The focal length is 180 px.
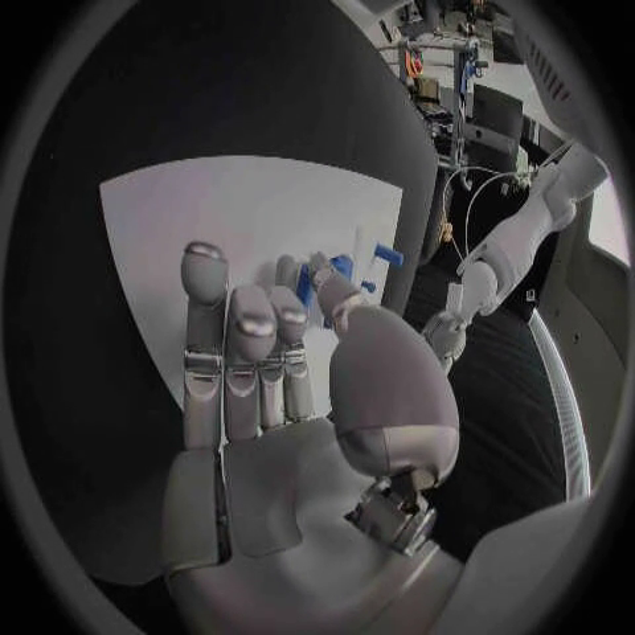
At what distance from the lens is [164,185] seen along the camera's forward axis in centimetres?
6.4

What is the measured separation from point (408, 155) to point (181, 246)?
36.9 centimetres

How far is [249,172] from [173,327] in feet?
0.30

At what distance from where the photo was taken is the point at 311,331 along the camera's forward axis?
20.8cm

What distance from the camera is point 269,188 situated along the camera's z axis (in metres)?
0.11

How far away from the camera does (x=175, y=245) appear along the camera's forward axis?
0.263 ft

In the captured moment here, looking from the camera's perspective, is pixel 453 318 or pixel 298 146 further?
pixel 453 318

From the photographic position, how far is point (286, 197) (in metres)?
0.12

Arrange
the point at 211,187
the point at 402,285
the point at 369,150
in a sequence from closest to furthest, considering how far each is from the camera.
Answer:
1. the point at 211,187
2. the point at 369,150
3. the point at 402,285

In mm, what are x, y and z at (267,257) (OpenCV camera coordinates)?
(-33, -36, 130)

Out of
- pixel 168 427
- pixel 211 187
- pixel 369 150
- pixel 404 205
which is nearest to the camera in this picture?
pixel 211 187

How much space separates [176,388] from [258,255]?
10.0 centimetres

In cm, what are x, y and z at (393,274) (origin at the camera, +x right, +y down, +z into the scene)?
(19.4, -8.1, 39.4)

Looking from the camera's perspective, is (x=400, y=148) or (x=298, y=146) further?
(x=400, y=148)

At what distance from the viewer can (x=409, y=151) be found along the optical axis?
0.25 metres

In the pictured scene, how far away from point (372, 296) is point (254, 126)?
0.903 ft

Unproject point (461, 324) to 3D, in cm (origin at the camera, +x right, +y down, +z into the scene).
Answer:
(32.1, 1.3, 30.5)

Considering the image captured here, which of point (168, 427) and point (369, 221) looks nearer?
point (168, 427)

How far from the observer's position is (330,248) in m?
0.18

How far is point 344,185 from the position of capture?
0.16 metres

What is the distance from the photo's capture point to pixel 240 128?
0.263 ft

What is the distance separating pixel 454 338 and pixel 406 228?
0.737 feet

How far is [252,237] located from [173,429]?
14.1 centimetres
